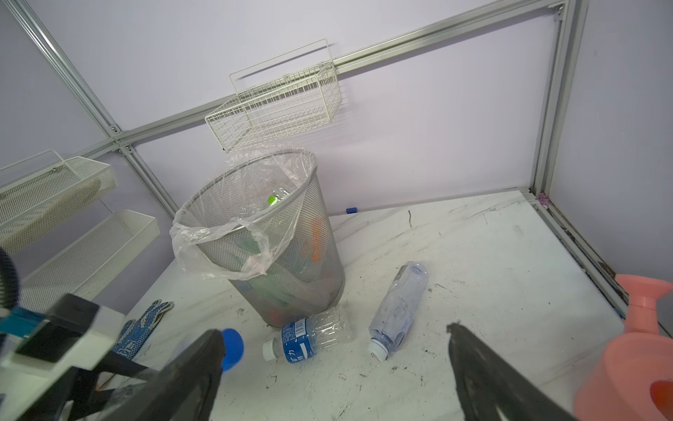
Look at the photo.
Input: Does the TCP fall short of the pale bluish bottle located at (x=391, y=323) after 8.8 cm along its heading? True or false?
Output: True.
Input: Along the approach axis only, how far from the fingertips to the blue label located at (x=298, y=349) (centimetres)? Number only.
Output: 19.9
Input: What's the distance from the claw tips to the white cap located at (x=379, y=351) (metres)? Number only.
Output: 0.342
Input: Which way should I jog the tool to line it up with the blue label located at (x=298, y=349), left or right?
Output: left
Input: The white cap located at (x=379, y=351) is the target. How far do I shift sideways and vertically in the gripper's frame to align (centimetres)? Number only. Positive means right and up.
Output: (7.9, -28.2)
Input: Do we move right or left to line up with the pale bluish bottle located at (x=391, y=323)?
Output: right
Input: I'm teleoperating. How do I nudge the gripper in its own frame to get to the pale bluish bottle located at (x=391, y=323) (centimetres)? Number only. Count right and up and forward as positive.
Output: (10.3, -26.3, 20.9)
